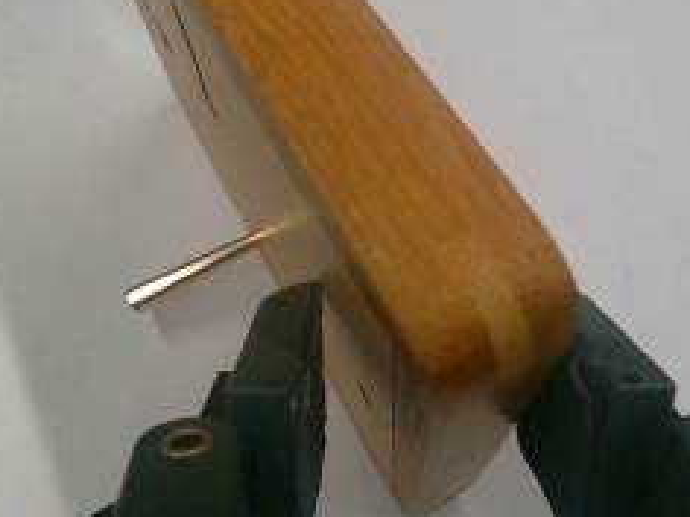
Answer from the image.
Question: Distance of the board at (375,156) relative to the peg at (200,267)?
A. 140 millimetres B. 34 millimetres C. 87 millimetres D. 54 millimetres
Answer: A

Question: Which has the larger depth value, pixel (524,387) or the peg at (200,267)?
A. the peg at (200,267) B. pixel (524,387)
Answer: A

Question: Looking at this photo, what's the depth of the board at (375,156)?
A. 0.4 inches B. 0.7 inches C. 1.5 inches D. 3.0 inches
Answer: D

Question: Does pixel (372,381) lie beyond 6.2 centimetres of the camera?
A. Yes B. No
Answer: A

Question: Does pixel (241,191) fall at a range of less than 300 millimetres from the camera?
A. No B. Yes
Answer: B

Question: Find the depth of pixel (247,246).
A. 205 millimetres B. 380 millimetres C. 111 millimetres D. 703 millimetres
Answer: A

